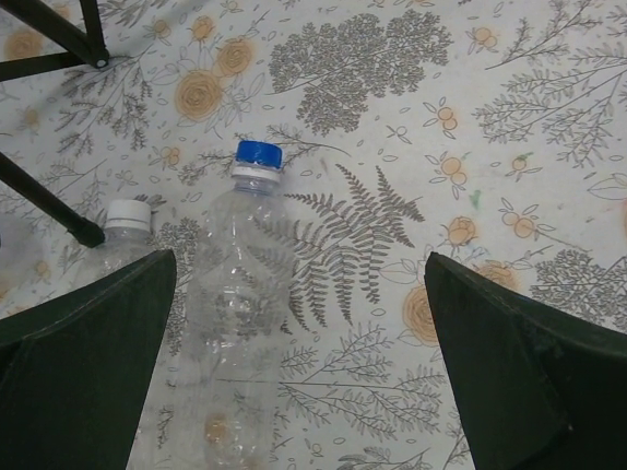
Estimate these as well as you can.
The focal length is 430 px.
1. Which direction in the image should the blue cap at (x=253, y=152) move to be in line with the gripper? Say right or left.
Right
2. Getting the bottle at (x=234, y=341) to the white cap at (x=125, y=213) means moving it which way on screen, right or left?
Left
3. Against the bottle, is the blue cap at (x=253, y=152) down or up in the picture?
Up
4. Using the white cap at (x=125, y=213) as the anchor, which vertical direction in the image is the bottle? Answer up or down.
Down
